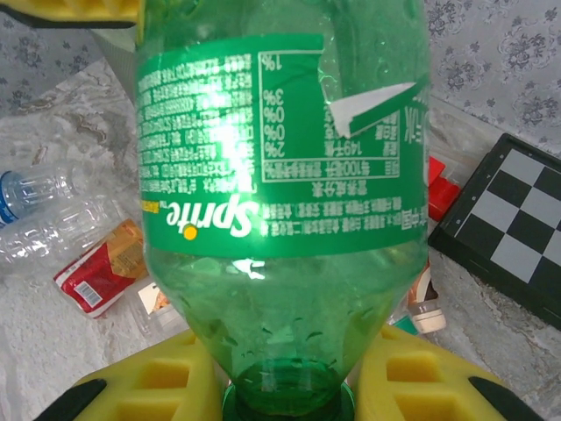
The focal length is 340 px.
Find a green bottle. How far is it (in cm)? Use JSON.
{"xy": [283, 164], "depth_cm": 5.1}
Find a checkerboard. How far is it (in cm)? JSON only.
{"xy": [500, 231], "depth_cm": 36.8}
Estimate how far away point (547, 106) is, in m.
0.457
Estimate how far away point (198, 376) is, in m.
0.064
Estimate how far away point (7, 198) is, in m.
0.378
